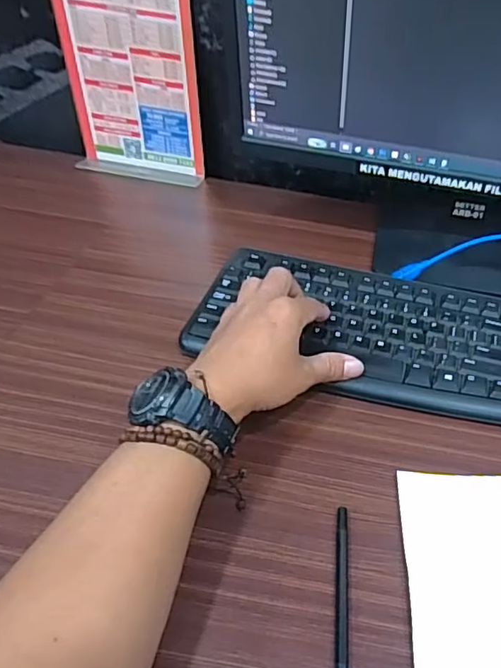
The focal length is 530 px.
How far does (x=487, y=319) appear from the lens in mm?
464

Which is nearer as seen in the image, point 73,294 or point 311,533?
point 311,533

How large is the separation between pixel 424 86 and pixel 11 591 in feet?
1.63

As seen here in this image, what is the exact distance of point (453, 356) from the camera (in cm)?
43.2

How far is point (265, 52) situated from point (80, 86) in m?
0.28

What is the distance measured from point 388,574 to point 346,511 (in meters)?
0.05

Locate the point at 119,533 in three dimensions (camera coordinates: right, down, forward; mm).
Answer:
(-66, 106, 281)

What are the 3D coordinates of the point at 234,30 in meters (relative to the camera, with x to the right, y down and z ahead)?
(-0.005, -0.258, 0.527)

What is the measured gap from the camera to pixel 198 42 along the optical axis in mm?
653

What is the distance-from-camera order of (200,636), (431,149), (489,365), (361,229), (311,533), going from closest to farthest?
(200,636) < (311,533) < (489,365) < (431,149) < (361,229)

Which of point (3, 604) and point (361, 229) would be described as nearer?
point (3, 604)

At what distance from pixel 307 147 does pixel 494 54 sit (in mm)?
188

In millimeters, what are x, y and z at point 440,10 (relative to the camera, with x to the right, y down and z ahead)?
(162, -260, 460)

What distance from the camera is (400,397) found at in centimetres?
41.2

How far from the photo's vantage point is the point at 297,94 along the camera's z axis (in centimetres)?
53.6

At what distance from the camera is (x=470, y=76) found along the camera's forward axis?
1.570ft

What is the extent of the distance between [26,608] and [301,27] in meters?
0.48

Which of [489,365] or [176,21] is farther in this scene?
[176,21]

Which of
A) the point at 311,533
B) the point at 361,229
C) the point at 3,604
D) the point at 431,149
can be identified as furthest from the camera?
the point at 361,229

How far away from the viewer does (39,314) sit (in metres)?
0.54

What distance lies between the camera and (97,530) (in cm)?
28.1

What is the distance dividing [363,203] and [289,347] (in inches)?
14.12

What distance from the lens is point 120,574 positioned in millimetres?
268
